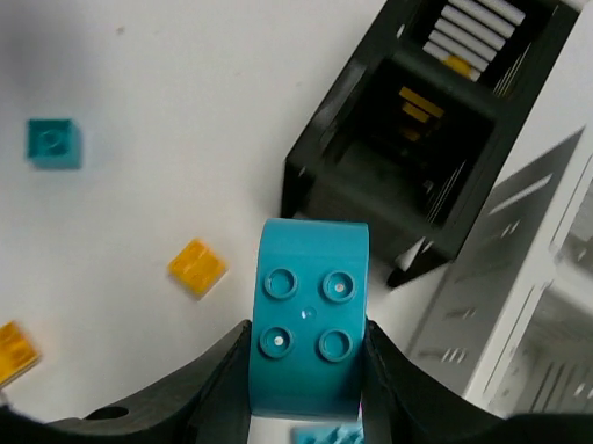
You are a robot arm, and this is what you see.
required jaw opening for the teal lego near (312, 262) (meters): 0.03
longest extent of the teal lego near (312, 262) (meters): 0.06
the white container near (561, 311) depth (from camera) (meters): 0.27
dist the teal lego near (312, 262) to the white container near (561, 311) (meters): 0.20
